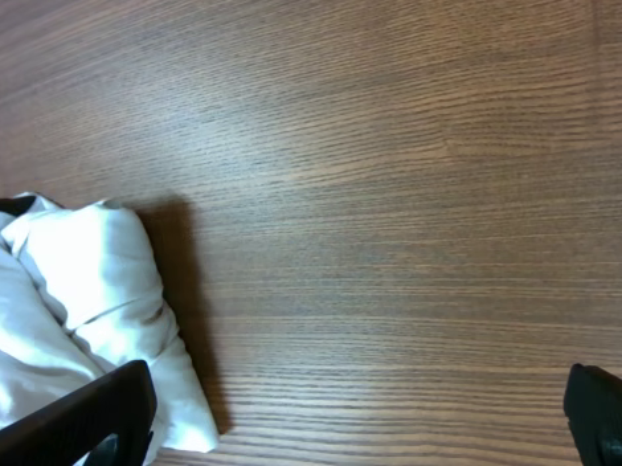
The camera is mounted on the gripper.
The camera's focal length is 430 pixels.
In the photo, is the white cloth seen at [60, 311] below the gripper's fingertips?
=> no
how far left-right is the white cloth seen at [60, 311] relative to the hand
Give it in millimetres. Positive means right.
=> -209
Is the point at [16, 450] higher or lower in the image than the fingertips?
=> lower
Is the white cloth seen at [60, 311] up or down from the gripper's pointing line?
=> down
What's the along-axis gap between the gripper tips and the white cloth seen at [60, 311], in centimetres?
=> 16
